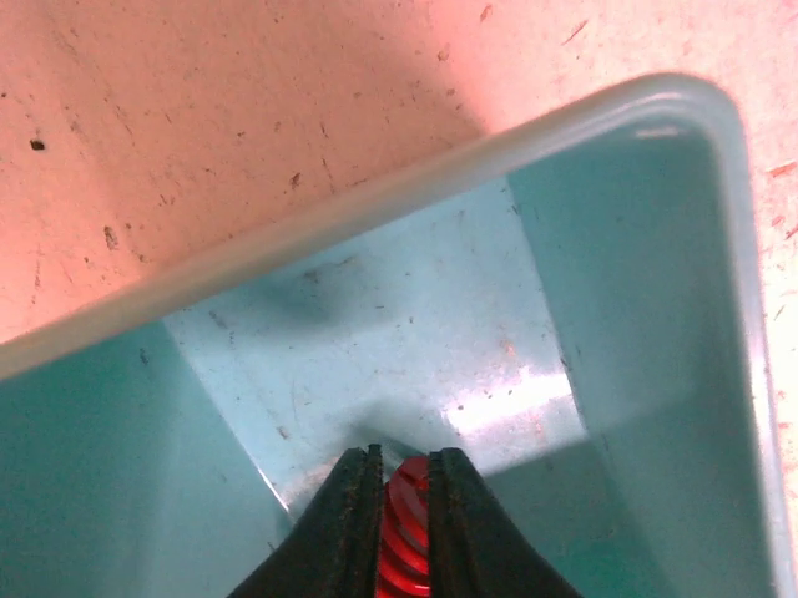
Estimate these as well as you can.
Input: Is the teal bin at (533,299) leftward or rightward of the gripper?
Output: right
Input: In the wrist-mounted camera's frame, is an up or a down shift needed to point at the red spring?
Output: down
Input: In the approach direction, what's the distance between the fingertips and the teal bin, in millimetres?
Output: ~38 mm
Input: Report the depth value at the red spring. (in millimetres)
Output: ~113 mm
